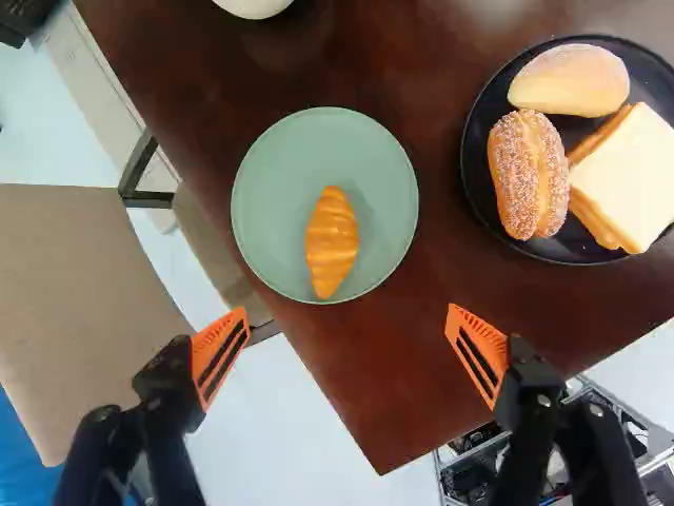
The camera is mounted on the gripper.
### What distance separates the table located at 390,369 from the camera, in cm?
~34.5 cm.

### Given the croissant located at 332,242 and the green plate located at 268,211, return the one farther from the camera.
The green plate.

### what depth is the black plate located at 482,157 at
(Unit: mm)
~306 mm.

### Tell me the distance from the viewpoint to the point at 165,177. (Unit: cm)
~121.1 cm.

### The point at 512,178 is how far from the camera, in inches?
~10.0 in.

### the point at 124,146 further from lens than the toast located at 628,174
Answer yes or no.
Yes.

